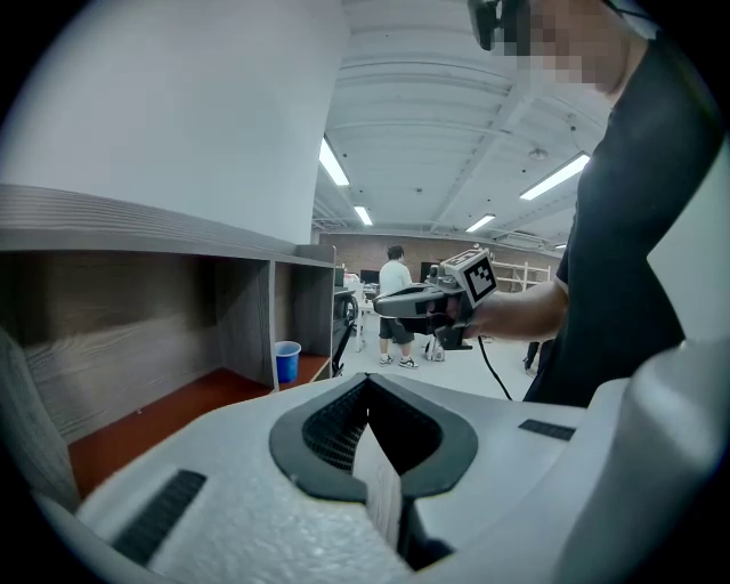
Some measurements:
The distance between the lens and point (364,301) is 2.77 metres.
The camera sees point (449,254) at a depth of 4.84 metres.
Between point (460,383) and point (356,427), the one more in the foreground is point (356,427).
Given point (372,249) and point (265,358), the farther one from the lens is point (372,249).
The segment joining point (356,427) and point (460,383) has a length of 2.47 metres.
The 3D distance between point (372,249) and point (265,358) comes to 4.95 metres.
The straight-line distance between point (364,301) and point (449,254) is 3.52 metres.
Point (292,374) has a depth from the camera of 0.35 metres.
